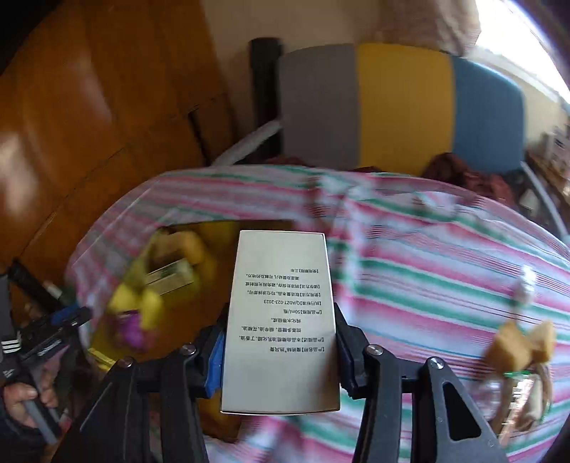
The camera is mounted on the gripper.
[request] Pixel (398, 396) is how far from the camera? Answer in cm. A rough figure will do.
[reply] The z-distance from the camera to pixel (398, 396) is 5 cm.
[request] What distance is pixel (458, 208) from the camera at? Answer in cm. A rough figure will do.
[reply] Seen from the camera, pixel (458, 208) lies at a depth of 29 cm.
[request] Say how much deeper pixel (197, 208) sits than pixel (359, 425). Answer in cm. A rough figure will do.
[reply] Measured from the camera, pixel (197, 208) sits behind pixel (359, 425) by 33 cm.
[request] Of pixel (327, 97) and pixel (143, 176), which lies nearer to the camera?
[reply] When pixel (327, 97) and pixel (143, 176) are compared by distance to the camera, the closer is pixel (327, 97).
